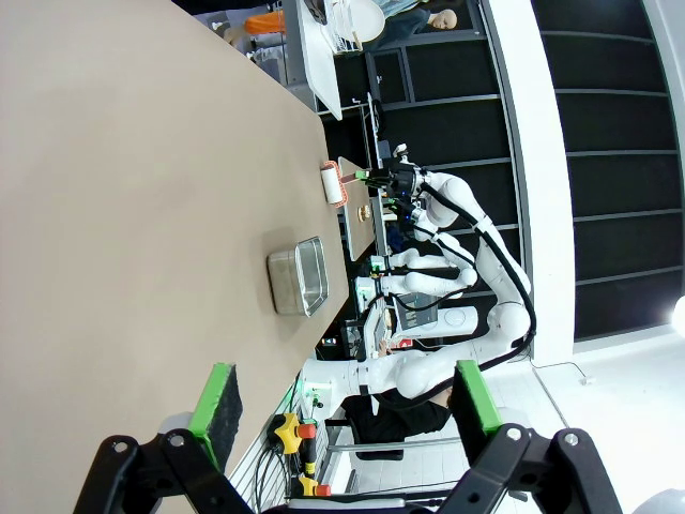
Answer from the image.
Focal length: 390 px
measured distance the spot at pixel (88, 230) to the spot at pixel (543, 252) (metres): 4.05
the spot at pixel (191, 448) or the spot at pixel (528, 43) in front: spot at pixel (191, 448)
the spot at pixel (89, 110) camera depth (metres): 0.26
sensor-to-spot at pixel (547, 322) distance (metres): 3.70
camera range to the spot at pixel (88, 230) (metres): 0.26
Euclidean the spot at pixel (547, 322)–the spot at pixel (89, 110) (metres): 4.26
